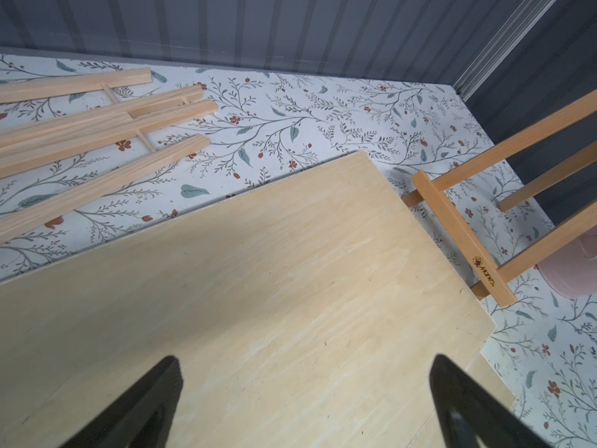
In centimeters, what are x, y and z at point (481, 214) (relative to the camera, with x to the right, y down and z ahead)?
(32.4, -1.6, 44.4)

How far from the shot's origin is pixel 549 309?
1.275 feet

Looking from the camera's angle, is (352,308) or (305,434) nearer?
(305,434)

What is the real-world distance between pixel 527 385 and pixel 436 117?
0.47m

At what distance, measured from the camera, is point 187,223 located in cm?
28.4

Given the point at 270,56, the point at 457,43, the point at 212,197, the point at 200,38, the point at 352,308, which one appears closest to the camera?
the point at 352,308

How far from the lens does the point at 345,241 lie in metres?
0.34

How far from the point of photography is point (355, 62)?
20.72 inches

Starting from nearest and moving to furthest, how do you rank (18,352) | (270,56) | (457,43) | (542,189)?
(18,352) < (542,189) < (270,56) < (457,43)

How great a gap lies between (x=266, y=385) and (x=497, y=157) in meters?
0.36

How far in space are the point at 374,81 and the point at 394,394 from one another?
531mm

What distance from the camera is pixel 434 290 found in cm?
34.0

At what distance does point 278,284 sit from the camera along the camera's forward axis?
0.933 ft

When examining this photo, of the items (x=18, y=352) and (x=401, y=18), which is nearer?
(x=18, y=352)

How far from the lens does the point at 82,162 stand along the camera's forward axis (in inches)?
11.41

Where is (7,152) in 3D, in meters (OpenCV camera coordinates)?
(-0.286, -0.066, 0.257)

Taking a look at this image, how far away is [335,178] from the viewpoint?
1.181ft

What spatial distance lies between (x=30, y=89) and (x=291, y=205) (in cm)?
31.6

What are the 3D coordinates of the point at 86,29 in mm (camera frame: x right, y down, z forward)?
(-296, -255, 361)

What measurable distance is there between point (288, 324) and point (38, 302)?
218 millimetres

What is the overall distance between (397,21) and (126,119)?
0.49 meters

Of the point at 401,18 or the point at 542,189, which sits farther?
the point at 401,18

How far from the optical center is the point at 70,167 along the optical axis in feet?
0.93
